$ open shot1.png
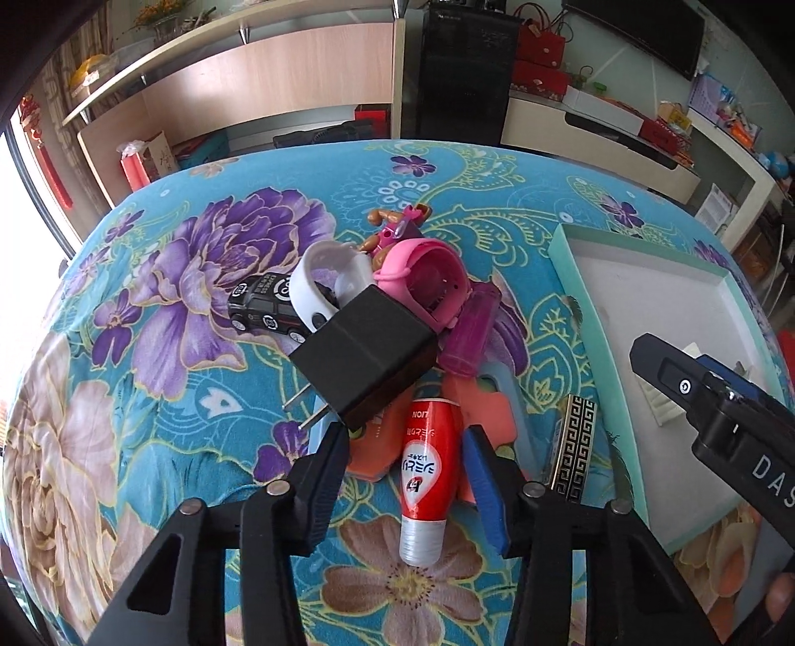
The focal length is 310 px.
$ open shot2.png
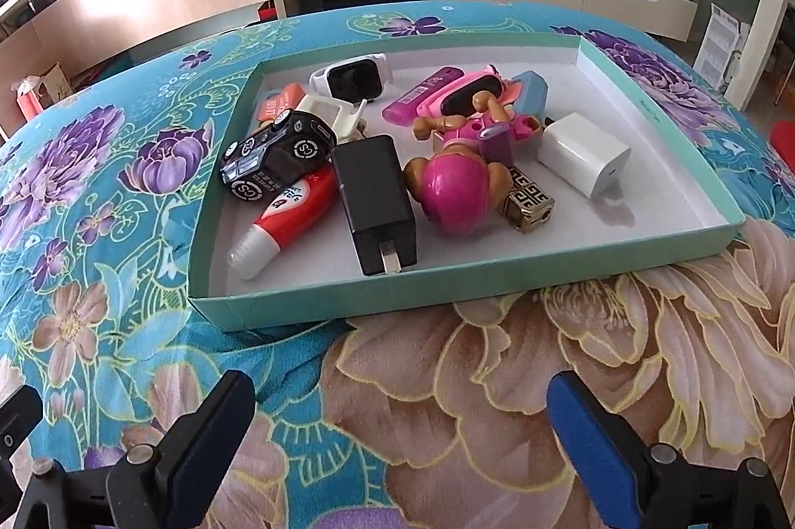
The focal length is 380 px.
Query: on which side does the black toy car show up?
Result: left
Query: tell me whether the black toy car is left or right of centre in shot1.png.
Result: left
